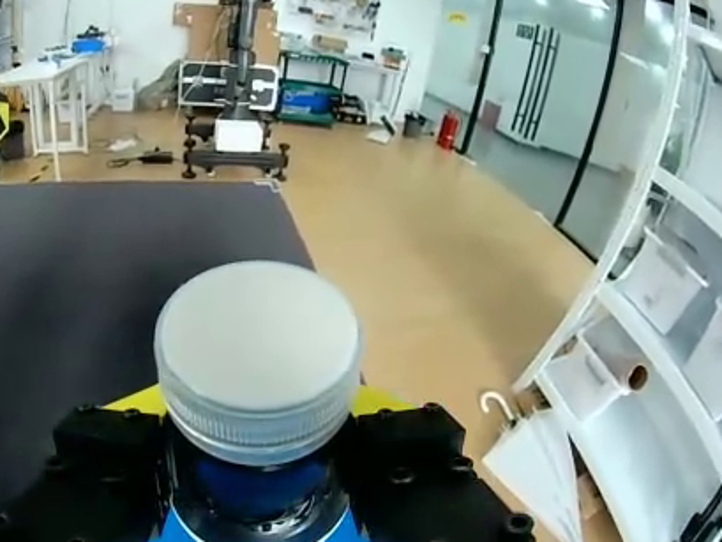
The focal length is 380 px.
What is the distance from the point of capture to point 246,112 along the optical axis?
2.23 m

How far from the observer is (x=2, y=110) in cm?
19.2

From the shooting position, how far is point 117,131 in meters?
2.50

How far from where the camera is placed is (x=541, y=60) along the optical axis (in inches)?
120.15

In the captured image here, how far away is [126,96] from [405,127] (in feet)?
10.22

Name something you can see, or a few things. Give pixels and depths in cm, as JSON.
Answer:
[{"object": "cap", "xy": [258, 352], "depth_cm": 6.1}]

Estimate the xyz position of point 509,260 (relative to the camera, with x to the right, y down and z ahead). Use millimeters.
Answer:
(980, -56, 2318)

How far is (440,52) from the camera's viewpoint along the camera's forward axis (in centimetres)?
424.0

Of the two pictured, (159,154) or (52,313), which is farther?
(159,154)

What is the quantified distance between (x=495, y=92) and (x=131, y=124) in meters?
3.79

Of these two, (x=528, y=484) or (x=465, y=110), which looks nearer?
(x=528, y=484)

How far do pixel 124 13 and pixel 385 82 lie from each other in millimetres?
3177

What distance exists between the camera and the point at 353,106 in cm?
409.6

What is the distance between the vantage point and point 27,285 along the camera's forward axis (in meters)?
0.27

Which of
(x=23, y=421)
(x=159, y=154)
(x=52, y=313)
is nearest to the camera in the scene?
(x=23, y=421)

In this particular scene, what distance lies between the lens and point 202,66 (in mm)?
2788

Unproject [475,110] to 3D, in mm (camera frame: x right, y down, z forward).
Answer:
(1421, -1810, 3948)

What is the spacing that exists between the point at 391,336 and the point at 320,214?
3.109 ft
